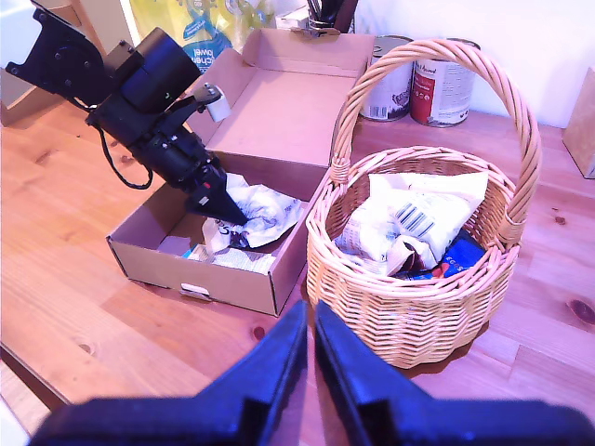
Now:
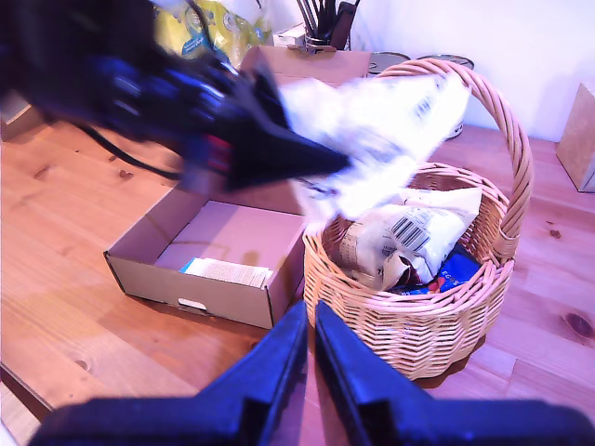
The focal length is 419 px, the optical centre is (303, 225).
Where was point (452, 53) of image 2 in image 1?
[459, 37]
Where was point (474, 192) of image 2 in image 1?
[480, 177]
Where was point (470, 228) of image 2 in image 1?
[475, 214]
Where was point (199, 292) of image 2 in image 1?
[202, 277]
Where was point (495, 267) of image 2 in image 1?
[501, 252]
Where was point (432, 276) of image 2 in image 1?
[436, 262]
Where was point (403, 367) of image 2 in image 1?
[406, 352]
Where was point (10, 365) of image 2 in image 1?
[14, 349]
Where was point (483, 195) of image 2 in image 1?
[489, 180]
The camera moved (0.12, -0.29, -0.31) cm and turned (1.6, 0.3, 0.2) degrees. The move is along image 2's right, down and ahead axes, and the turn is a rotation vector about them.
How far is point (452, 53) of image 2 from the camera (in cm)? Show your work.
Same point in image 1: (459, 37)
Lens distortion: small
Without the rotation = (459, 37) rotated by (-1.6, -0.3, -0.2) degrees = (454, 51)
Disparity in x = 454 - 452 = 2 px, too small to triangulate
Depth by eye ~ 74.6 cm
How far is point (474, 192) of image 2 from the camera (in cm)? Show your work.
Same point in image 1: (480, 177)
Lens distortion: small
Without the rotation = (480, 177) rotated by (-1.6, -0.3, -0.2) degrees = (477, 188)
Disparity in y = 188 - 192 = -4 px, too small to triangulate
Depth by eye ~ 39.4 cm
